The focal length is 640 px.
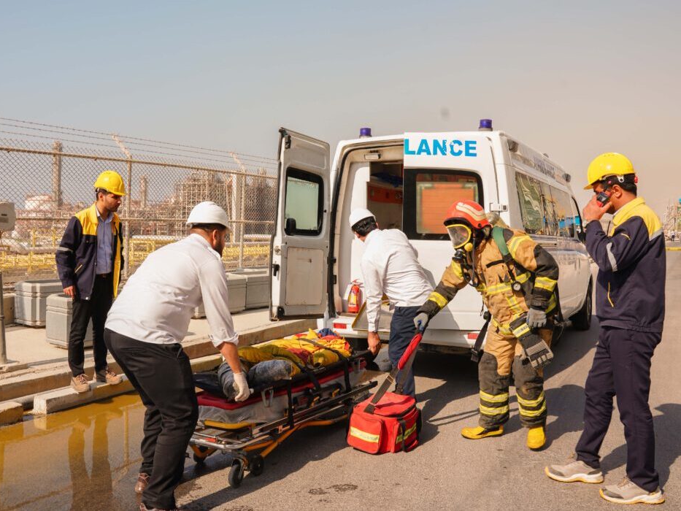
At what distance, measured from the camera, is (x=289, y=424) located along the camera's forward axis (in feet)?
14.4

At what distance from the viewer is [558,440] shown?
4.92 m

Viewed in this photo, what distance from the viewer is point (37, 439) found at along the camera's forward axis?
15.7 ft

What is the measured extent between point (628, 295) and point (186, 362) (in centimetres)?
260

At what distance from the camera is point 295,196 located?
22.0 ft

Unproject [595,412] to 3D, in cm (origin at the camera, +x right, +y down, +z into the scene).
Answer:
(162, 100, 402)

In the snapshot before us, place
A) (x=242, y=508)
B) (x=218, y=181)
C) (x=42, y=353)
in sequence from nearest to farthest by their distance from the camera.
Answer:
(x=242, y=508)
(x=42, y=353)
(x=218, y=181)

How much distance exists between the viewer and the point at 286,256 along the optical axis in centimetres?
647

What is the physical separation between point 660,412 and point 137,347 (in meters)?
4.58

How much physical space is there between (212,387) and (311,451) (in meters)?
1.01

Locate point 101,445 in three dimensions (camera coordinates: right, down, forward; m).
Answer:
(-1.78, 1.41, 4.72)

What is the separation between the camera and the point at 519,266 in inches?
189

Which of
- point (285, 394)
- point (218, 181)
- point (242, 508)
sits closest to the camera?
point (242, 508)

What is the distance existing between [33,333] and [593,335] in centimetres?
797

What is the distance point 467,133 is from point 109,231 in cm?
350

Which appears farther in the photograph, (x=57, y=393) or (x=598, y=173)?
(x=57, y=393)

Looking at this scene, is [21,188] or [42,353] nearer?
[42,353]

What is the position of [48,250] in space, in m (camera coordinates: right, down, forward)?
(-4.36, -0.08, 9.51)

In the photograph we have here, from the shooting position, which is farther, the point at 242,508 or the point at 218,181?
the point at 218,181

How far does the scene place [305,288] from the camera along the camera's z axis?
22.1 ft

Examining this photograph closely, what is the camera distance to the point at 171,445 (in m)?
3.42

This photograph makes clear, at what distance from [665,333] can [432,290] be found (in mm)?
6192

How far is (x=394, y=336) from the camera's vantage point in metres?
5.39
